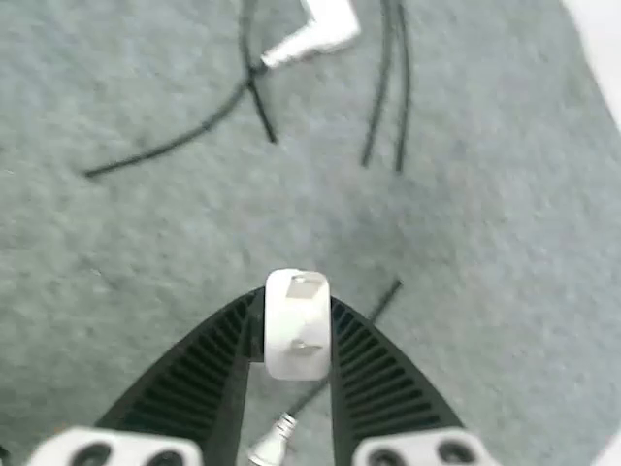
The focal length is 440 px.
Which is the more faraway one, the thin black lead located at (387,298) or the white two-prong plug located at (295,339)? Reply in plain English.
Checking the thin black lead located at (387,298) against the white two-prong plug located at (295,339), the farther from the camera turns out to be the thin black lead.

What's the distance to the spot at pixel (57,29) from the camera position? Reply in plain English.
The distance from the camera to the spot at pixel (57,29) is 9.4 inches.

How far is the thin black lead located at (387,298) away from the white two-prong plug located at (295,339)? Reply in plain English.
The estimated distance from the white two-prong plug located at (295,339) to the thin black lead located at (387,298) is 9.0 inches.

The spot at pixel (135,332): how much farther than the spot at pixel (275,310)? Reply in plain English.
Along the optical axis, the spot at pixel (135,332) is offset behind the spot at pixel (275,310) by 6.1 inches.

